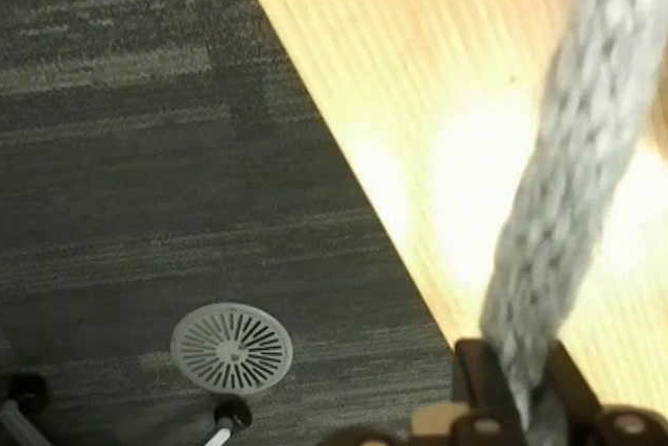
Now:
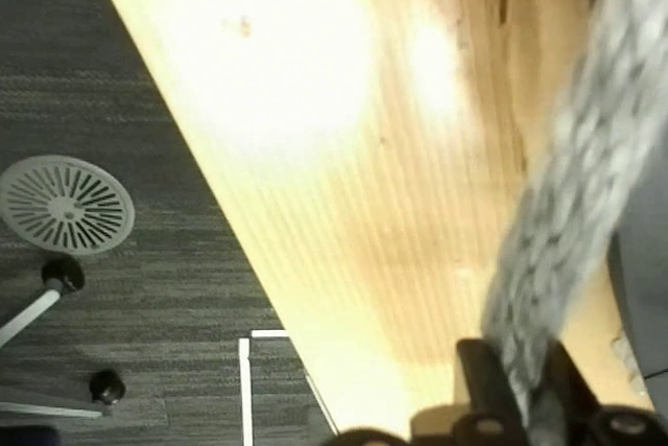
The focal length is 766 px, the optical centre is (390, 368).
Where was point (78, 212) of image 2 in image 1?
[243, 353]
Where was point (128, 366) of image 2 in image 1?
out of view
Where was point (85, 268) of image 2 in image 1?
[252, 407]
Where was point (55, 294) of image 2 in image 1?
[226, 432]
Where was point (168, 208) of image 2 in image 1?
[322, 339]
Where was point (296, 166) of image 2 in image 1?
[430, 124]
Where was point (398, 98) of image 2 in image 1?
[523, 28]
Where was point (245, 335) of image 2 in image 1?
out of view
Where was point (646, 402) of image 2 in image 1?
out of view
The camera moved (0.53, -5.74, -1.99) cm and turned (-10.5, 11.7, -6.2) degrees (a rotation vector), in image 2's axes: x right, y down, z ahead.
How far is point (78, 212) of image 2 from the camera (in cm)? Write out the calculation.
In image 1: (243, 353)
Lens distortion: small
With the camera's turn undone = (243, 353) rotated by (10.5, -11.7, 6.2) degrees = (77, 178)
Disparity in y = 178 - 212 = -34 px
Pixels from centre = 178 - 368 = -190 px
Depth = (focal length * move down - pixels from centre * move ahead) / disparity = (766 * (-5.74) - (-190) * (-1.99)) / (-34) = (-4396.84 - 378.1) / (-34) = -4774.94 / (-34) = 140.4 cm
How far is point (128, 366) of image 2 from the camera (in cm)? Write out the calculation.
In image 1: out of view, so can't triangulate
Estimated depth: about 176.8 cm
